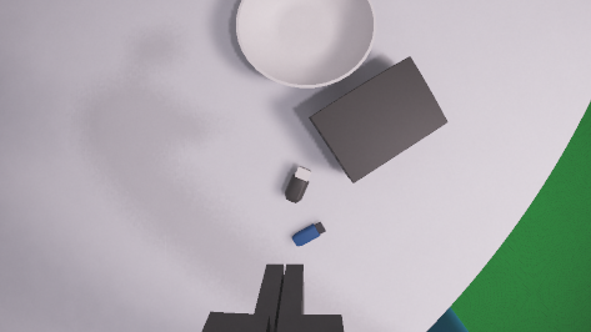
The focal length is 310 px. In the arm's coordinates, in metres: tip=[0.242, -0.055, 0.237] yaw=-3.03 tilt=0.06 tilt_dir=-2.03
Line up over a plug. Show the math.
Plug: at (297, 185)
Spot straight below the gripper: (295, 176)
Gap right in the picture: about 0.003 m
Gap up in the picture: about -0.010 m
Picture right, in the arm's axes = (cos(yaw), sin(yaw)) = (cos(-3.03), sin(-3.03)) = (-0.994, -0.111)
Picture up, in the arm's axes = (-sin(yaw), cos(yaw)) = (0.111, -0.994)
Move = gap right * picture right + gap up * picture up = 0.003 * (-0.994, -0.111) + (-0.010) * (0.111, -0.994) = (-0.004, 0.010) m
New position = tip + move = (0.242, -0.055) + (-0.004, 0.010) = (0.238, -0.045) m
Distance to move = sqrt((-0.004)^2 + 0.010^2) = 0.011 m
Lined up to begin with (within 0.02 m)? 0.011 < 0.02, so yes
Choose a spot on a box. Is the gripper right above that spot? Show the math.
Box: at (379, 119)
Spot straight below the gripper: (295, 176)
Gap right in the picture: about 0.087 m
Gap up in the picture: about 0.065 m
Picture right, in the arm's axes = (cos(yaw), sin(yaw)) = (cos(-3.03), sin(-3.03)) = (-0.994, -0.111)
Picture up, in the arm's axes = (-sin(yaw), cos(yaw)) = (0.111, -0.994)
Move = gap right * picture right + gap up * picture up = 0.087 * (-0.994, -0.111) + 0.065 * (0.111, -0.994) = (-0.079, -0.074) m
New position = tip + move = (0.242, -0.055) + (-0.079, -0.074) = (0.163, -0.129) m
Distance to move = sqrt((-0.079)^2 + (-0.074)^2) = 0.108 m
Lined up (within 0.02 m)? 0.108 >= 0.02, so no
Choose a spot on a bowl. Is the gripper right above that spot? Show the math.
Bowl: at (306, 24)
Spot straight below the gripper: (295, 176)
Gap right in the picture: about 0.014 m
Gap up in the picture: about 0.179 m
Picture right, in the arm's axes = (cos(yaw), sin(yaw)) = (cos(-3.03), sin(-3.03)) = (-0.994, -0.111)
Picture up, in the arm's axes = (-sin(yaw), cos(yaw)) = (0.111, -0.994)
Move = gap right * picture right + gap up * picture up = 0.014 * (-0.994, -0.111) + 0.179 * (0.111, -0.994) = (0.006, -0.179) m
New position = tip + move = (0.242, -0.055) + (0.006, -0.179) = (0.248, -0.234) m
Distance to move = sqrt(0.006^2 + (-0.179)^2) = 0.179 m
Lined up (within 0.02 m)? 0.179 >= 0.02, so no
